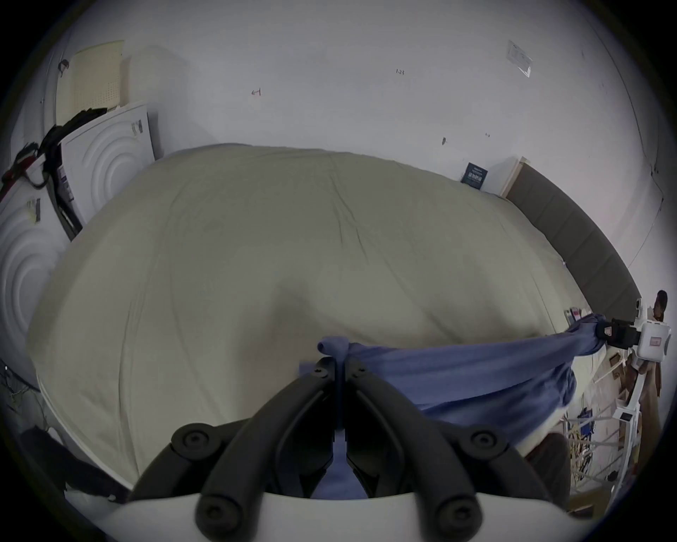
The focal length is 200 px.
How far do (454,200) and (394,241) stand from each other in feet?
1.532

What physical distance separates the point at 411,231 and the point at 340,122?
2.496ft

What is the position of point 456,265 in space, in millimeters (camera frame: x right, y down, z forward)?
(251, -13, 384)

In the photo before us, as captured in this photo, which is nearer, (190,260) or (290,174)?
(190,260)

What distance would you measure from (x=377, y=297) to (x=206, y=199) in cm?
44.1

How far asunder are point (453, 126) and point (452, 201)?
0.583 meters

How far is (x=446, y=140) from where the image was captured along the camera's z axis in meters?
0.857

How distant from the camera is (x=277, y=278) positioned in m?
0.286

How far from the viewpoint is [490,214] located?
0.674 metres

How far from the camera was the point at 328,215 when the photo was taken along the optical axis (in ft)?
1.357

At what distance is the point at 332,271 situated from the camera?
1.025 ft

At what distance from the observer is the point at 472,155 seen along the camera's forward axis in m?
0.896

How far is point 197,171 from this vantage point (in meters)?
0.493

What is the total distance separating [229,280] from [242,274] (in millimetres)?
22

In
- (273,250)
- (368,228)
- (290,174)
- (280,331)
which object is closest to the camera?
(280,331)

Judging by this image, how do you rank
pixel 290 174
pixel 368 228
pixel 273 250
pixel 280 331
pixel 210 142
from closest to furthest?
pixel 280 331
pixel 273 250
pixel 368 228
pixel 290 174
pixel 210 142

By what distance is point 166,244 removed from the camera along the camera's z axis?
28.8 cm

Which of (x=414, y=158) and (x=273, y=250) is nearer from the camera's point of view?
(x=273, y=250)

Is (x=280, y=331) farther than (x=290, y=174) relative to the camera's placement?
No

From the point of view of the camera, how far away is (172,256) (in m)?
0.275

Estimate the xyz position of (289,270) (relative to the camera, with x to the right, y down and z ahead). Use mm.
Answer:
(-75, -3, 301)

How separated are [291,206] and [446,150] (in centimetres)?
102.1

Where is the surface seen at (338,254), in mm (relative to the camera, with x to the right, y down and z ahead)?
(0, -29, 340)
